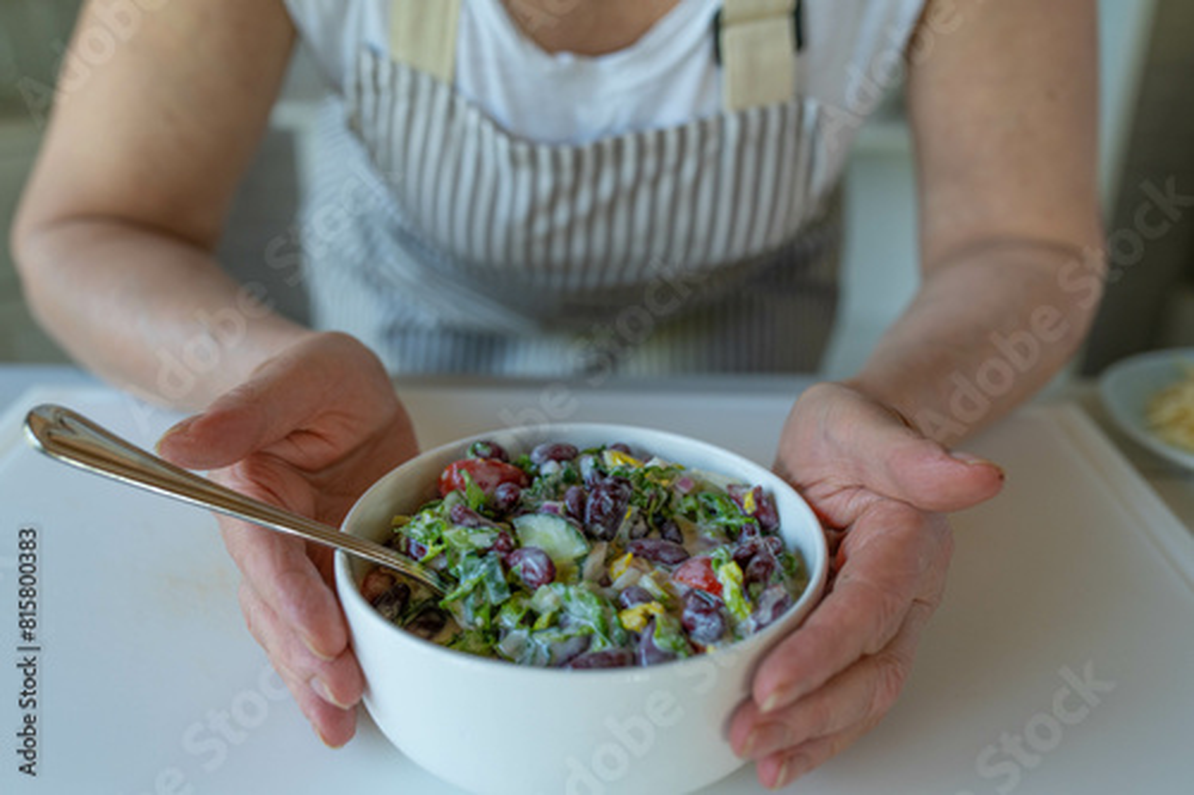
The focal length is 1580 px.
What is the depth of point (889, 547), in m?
0.448
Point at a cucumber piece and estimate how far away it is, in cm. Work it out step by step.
Position in the image: (552, 538)
Edge pixels: (514, 519), (586, 552)
Apparent span = √((586 − 514)² + (552 − 519)²) = 79 px
Physical span ≈ 2.3 cm
Distance = focal length × physical span ÷ apparent span = 1580 × 2.3 ÷ 79 = 46.0 cm
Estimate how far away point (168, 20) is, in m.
0.605
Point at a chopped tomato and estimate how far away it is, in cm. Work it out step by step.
Position in the image: (481, 476)
Edge pixels: (440, 478), (524, 473)
Apparent span = √((524 − 440)² + (478 − 473)²) = 84 px
Physical span ≈ 2.6 cm
Distance = focal length × physical span ÷ apparent span = 1580 × 2.6 ÷ 84 = 48.9 cm
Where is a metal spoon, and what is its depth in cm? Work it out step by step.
Position in the image: (192, 488)
Edge pixels: (25, 421), (445, 588)
Apparent span = √((445 − 25)² + (588 − 421)²) = 452 px
Physical span ≈ 12.5 cm
Distance = focal length × physical span ÷ apparent span = 1580 × 12.5 ÷ 452 = 43.7 cm
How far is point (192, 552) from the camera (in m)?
0.539
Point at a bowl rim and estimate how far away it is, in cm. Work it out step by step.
Position in the image: (626, 672)
Edge pixels: (335, 567), (827, 552)
Apparent span = √((827 − 335)² + (567 − 552)²) = 492 px
Physical span ≈ 13.3 cm
Distance = focal length × physical span ÷ apparent span = 1580 × 13.3 ÷ 492 = 42.7 cm
